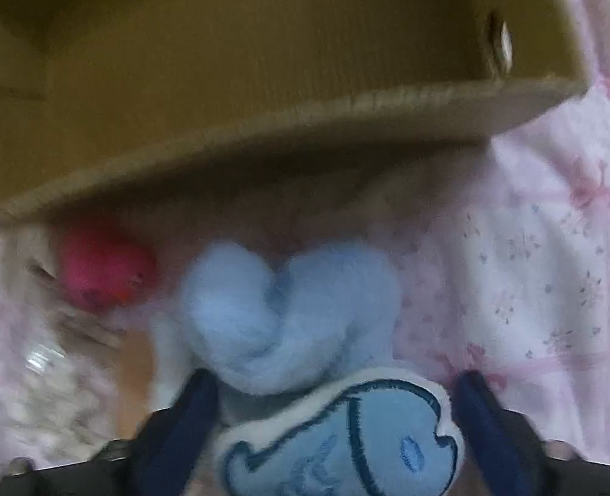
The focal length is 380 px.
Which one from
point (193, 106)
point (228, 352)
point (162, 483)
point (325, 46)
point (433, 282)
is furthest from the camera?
point (193, 106)

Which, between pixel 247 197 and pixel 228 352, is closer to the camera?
pixel 228 352

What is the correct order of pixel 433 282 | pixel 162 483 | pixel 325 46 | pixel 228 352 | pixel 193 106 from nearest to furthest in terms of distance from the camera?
pixel 162 483, pixel 228 352, pixel 433 282, pixel 325 46, pixel 193 106

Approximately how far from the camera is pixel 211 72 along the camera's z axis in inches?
6.78

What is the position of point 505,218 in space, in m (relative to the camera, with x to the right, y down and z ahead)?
(0.071, -0.012, 0.121)

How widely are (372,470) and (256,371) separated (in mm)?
38

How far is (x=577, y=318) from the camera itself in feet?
0.34

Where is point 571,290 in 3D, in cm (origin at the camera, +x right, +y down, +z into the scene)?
(9.2, 1.3, 10.6)

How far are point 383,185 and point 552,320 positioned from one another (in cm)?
8.1

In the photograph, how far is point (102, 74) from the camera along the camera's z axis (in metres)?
0.20

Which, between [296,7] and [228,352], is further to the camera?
[296,7]

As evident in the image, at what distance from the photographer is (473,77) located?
0.13 m

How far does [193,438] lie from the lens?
9.0 centimetres

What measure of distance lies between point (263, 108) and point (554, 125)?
128mm

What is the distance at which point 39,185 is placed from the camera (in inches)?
8.47

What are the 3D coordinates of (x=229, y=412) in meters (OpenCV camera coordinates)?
(-0.024, 0.050, 0.106)

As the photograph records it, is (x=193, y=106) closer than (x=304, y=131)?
No

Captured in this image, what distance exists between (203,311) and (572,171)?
13.8cm

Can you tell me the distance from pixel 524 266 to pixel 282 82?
0.424ft

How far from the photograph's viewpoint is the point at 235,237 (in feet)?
0.53

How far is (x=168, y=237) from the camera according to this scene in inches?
6.87

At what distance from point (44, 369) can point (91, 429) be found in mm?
58

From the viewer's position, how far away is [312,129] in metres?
0.07
